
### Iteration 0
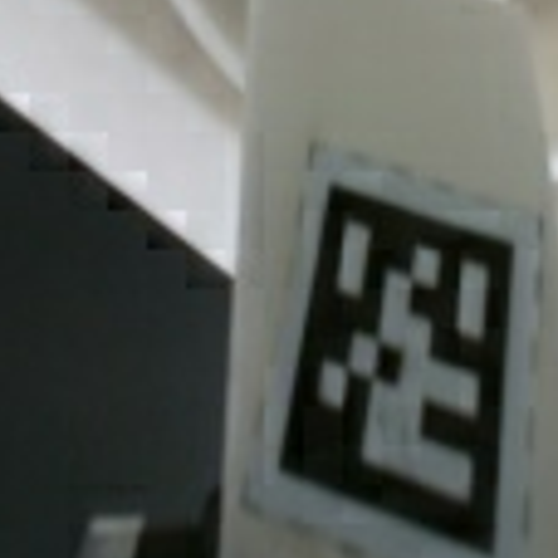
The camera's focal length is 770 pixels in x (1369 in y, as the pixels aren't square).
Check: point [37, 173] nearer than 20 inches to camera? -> Yes.

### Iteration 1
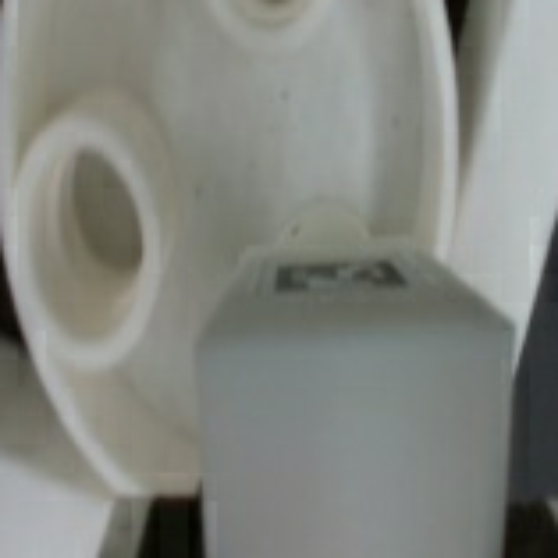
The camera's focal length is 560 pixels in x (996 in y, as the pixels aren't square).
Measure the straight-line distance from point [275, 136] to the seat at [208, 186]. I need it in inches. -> The distance is about 0.8 inches.
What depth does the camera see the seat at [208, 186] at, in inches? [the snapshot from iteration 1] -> Estimated at 5.8 inches.
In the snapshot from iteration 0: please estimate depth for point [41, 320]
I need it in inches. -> About 8.4 inches.

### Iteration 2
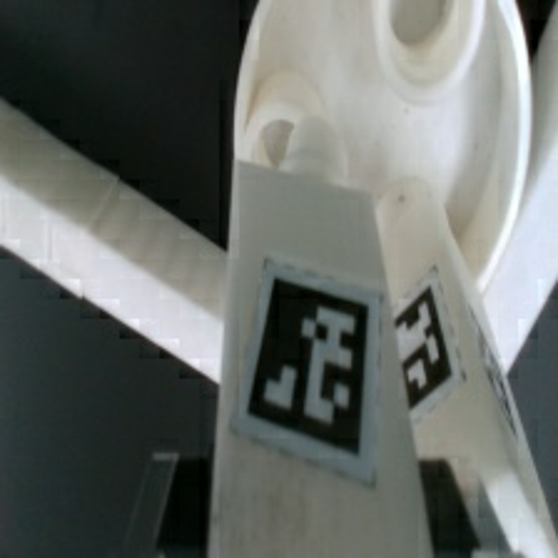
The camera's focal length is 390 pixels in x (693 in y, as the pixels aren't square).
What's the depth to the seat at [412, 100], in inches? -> The depth is 5.0 inches.
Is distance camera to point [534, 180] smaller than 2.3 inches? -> No.
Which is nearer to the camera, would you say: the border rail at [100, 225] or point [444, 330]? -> Going with point [444, 330].
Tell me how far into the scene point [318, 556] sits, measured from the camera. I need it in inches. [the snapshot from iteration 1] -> 2.7 inches or so.
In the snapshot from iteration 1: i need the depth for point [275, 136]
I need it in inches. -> Around 5.6 inches.
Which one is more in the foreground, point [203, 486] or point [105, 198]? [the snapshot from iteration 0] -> The nearer one is point [105, 198].
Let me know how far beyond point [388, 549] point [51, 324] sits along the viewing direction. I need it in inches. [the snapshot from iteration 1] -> Just about 2.5 inches.
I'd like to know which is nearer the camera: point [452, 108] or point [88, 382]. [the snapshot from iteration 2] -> point [452, 108]
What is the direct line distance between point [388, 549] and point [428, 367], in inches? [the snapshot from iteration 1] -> I get 0.5 inches.
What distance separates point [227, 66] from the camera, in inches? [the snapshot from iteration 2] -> Approximately 6.5 inches.
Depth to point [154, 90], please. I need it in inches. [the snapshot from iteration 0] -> I'd say 5.0 inches.
